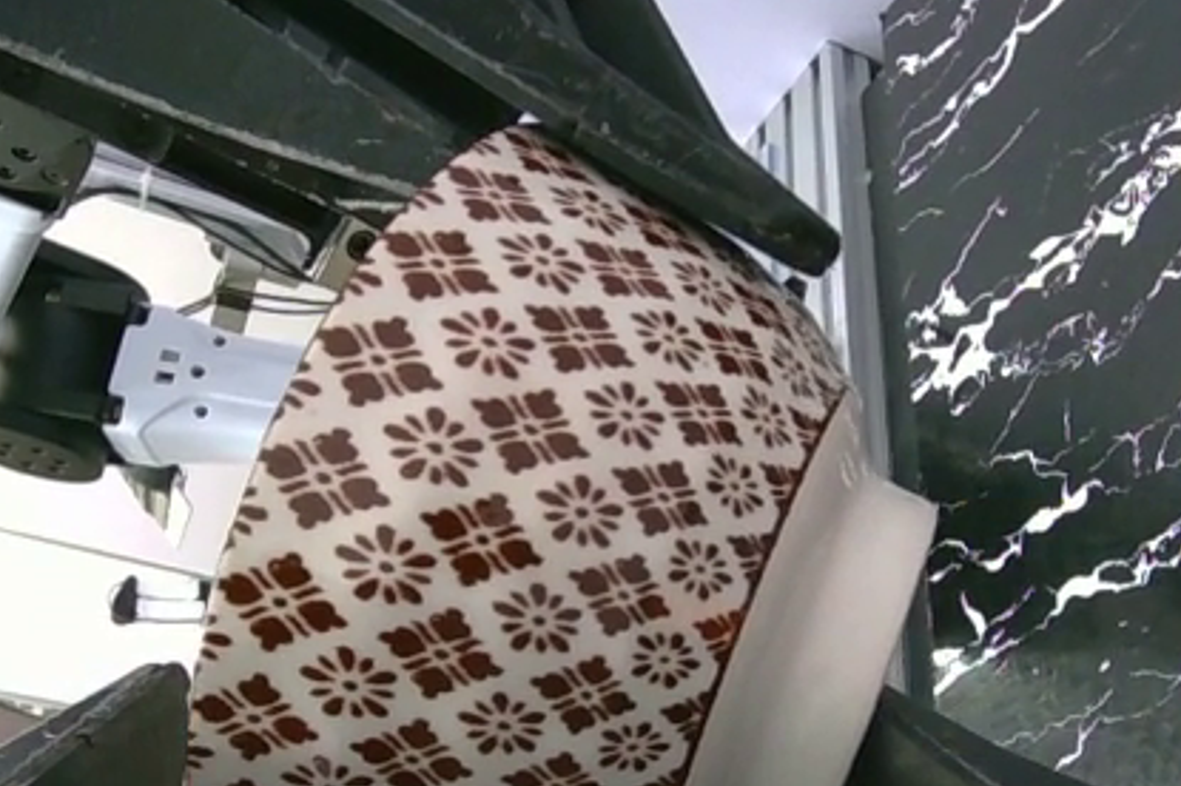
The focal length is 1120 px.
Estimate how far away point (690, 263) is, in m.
0.124
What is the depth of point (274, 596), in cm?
10.5
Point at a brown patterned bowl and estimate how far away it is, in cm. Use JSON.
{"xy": [567, 570], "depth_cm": 10.6}
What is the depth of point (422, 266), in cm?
11.1
